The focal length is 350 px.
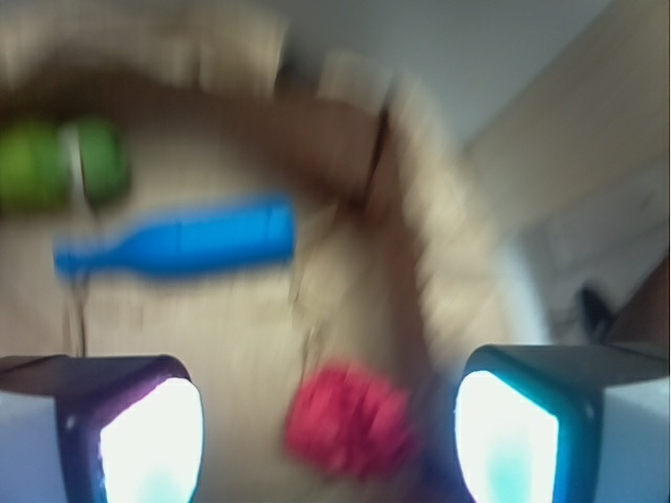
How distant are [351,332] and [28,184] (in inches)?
6.78

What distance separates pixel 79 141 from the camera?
15.2 centimetres

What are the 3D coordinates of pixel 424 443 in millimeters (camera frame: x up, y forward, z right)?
(-79, 141, 44)

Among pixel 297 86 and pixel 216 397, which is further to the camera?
pixel 216 397

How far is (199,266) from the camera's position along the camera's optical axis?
163mm

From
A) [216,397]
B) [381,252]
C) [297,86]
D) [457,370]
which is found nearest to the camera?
[457,370]

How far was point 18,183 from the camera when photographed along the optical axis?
14.2cm

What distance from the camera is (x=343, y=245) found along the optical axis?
0.206m

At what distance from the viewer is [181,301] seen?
0.584 ft

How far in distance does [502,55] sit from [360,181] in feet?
0.336

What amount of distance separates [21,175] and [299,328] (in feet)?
0.490

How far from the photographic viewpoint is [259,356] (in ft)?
0.588

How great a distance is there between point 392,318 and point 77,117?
19.3 cm

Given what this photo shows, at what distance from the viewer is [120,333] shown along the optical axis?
16.4 cm

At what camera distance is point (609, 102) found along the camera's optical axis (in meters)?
0.153

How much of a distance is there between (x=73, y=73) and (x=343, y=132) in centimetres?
12.2

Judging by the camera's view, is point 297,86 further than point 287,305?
No

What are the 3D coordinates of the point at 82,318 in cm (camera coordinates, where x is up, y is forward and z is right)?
(-3.0, 16.1, -11.4)

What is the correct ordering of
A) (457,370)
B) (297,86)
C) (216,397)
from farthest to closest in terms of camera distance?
(216,397)
(297,86)
(457,370)

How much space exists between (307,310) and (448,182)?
106mm

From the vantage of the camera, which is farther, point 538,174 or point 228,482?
point 538,174

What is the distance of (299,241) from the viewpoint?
199mm

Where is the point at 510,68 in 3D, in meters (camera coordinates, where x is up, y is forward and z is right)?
(0.104, 0.183, 0.106)
